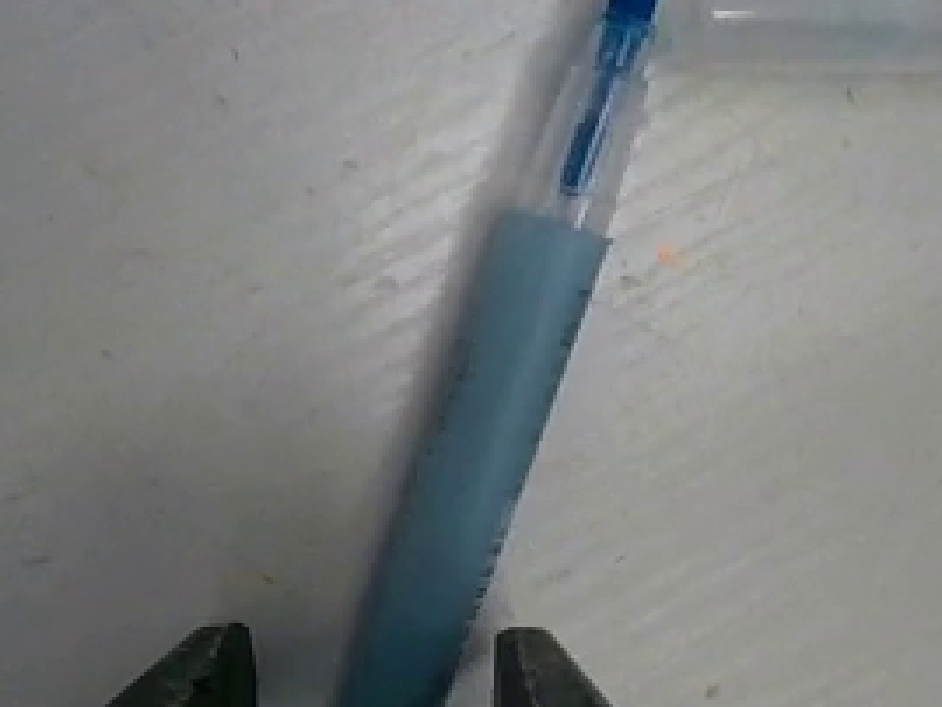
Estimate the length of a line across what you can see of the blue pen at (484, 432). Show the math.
Physical size ≈ 1.2 cm
Edge pixels: (435, 416), (538, 450)
Size in the image = √((538 - 435)² + (450 - 416)²) = 108 px
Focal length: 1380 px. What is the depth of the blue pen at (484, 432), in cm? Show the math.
Distance from the camera = focal length × physical size / size in the image = 1380 × 1.2 / 108 = 15.3 cm
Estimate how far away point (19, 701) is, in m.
0.146
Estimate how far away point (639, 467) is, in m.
0.155
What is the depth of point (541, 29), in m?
0.134
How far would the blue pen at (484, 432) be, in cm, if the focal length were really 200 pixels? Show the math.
Distance from the camera = focal length × physical size / size in the image = 200 × 1.2 / 108 = 2.2 cm
